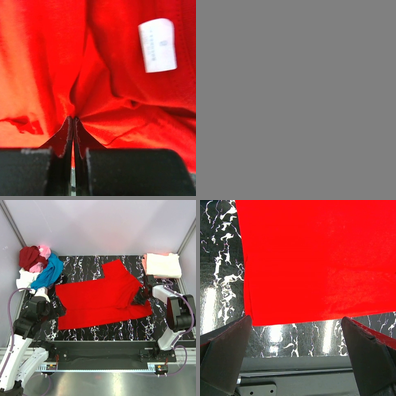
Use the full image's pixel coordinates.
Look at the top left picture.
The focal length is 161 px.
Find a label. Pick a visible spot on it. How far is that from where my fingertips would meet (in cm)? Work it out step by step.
Where the fingertips would meet: pixel (72, 120), depth ≈ 14.9 cm
Label: pixel (157, 45), depth ≈ 9.5 cm
Ahead = object depth - fingertip depth = 9.5 - 14.9 = -5.4 cm
Right of the fingertips ≈ 5.2 cm
Down from the fingertips ≈ -5.2 cm
Distance = √(ahead² + right² + down²) = √((-5.4)² + 5.2² + (-5.2)²) = 9.1 cm
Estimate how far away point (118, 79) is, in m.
0.124
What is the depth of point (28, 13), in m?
0.116
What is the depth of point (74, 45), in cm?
12.1
